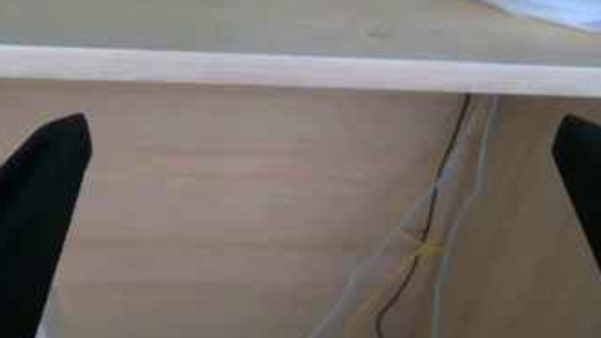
[request] Does pixel <490, 315> appear deeper in the image than pixel <505, 22>? Format: JSON
[reply] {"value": true}
[request] How far off is pixel <486, 331> from whoever took this picture in cm? Format: JSON
[reply] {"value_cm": 89.0}
[request] What's the distance to pixel <247, 165> from the camera position in cm? Format: JSON
[reply] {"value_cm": 91.4}
[request] Give the depth of pixel <364, 66> relative to the camera. (in cm) Format: JSON
[reply] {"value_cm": 34.6}
[request] Can you tell how far pixel <435, 4> is from the camera in cm? Format: JSON
[reply] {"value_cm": 39.6}
[request] Distance of pixel <212, 220> from the lens in cm? Format: JSON
[reply] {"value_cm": 98.5}
[request] Can you estimate how far pixel <212, 220> is from pixel <490, 315> in cm? Format: JSON
[reply] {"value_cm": 45.8}
